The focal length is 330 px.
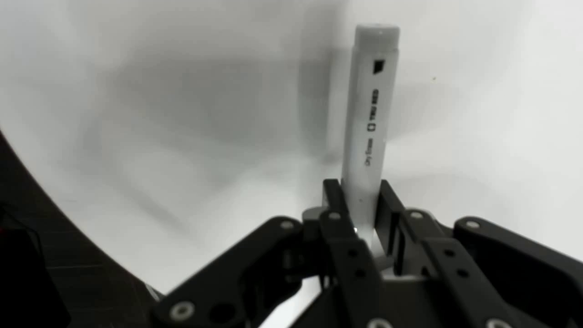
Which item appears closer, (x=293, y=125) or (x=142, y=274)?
(x=293, y=125)

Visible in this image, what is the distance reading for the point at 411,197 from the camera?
243 millimetres

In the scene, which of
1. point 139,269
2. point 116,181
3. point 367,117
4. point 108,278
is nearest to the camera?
point 367,117

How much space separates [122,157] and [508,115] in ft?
0.810

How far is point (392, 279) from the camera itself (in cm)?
9.6

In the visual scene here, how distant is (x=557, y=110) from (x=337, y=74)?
0.148 meters

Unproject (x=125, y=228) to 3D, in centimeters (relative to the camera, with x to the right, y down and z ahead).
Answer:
(-12.0, 4.5, 23.7)

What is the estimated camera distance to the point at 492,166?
23.5 centimetres

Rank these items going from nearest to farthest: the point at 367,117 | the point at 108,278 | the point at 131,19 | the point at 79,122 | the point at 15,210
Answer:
the point at 367,117
the point at 131,19
the point at 79,122
the point at 15,210
the point at 108,278

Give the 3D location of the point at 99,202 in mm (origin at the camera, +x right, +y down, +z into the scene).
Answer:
(-131, 25, 224)

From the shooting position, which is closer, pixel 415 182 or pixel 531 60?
pixel 531 60

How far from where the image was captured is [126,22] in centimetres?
17.2

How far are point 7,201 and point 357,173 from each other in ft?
4.400

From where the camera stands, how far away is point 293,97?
19.9 centimetres

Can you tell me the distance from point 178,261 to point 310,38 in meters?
0.188

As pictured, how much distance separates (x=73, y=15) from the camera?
0.169 m

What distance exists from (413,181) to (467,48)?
3.61 inches

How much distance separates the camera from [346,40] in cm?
18.5

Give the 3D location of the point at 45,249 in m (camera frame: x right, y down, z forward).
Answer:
(-0.900, 0.306, 1.209)

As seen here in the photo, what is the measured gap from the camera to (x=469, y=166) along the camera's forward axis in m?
0.234

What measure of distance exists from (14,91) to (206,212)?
0.129m

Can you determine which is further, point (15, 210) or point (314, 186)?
point (15, 210)

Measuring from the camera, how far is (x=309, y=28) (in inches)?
7.09
